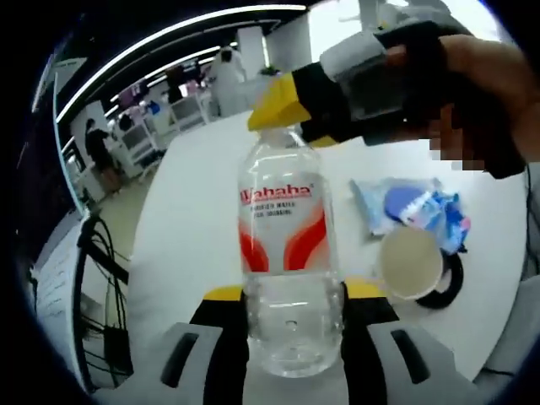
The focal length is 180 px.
What's the depth to the white paper cup at (409, 263)? 0.129 metres.
Guess how far pixel (402, 204) is from the lens. 0.255 metres.
Compared with the white table at (194, 219), is the blue-and-white packet at (407, 208) farther from the camera? Answer yes or no. No.
What distance is there between the white paper cup at (409, 263) and pixel (339, 297)? 0.092 metres.
depth from camera for pixel (393, 242) 0.143 metres.
